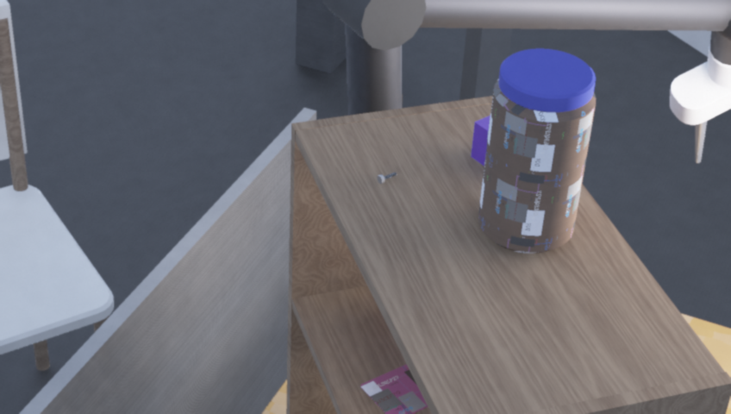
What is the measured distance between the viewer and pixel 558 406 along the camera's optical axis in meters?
0.946

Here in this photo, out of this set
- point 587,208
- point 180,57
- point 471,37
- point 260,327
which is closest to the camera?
point 587,208

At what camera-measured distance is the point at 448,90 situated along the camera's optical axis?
3850mm

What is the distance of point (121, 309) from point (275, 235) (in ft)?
1.333

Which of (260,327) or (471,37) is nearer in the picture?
(260,327)

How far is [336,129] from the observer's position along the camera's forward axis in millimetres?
1213

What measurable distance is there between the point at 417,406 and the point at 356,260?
0.640 ft

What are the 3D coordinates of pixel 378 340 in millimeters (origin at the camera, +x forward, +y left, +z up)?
(1281, -12, -124)

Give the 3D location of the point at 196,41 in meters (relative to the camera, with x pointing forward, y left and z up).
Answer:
(4.004, 0.492, 0.480)

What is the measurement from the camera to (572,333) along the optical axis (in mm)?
1009

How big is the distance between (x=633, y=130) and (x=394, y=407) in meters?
2.643

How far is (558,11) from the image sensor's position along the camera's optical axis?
133.5 cm

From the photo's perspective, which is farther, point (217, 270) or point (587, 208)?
point (217, 270)

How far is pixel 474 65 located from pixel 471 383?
74.63 inches

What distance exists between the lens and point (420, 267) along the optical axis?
1.063 metres

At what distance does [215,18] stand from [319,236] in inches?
115.06

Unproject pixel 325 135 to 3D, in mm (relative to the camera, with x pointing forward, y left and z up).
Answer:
(1204, 35, 62)

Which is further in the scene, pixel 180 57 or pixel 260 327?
pixel 180 57

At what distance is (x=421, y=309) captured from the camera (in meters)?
1.023

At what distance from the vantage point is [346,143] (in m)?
1.196

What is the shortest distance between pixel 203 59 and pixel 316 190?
2731 mm

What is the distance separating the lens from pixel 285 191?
2.015m

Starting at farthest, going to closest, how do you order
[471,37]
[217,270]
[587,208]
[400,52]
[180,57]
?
[180,57], [471,37], [217,270], [400,52], [587,208]
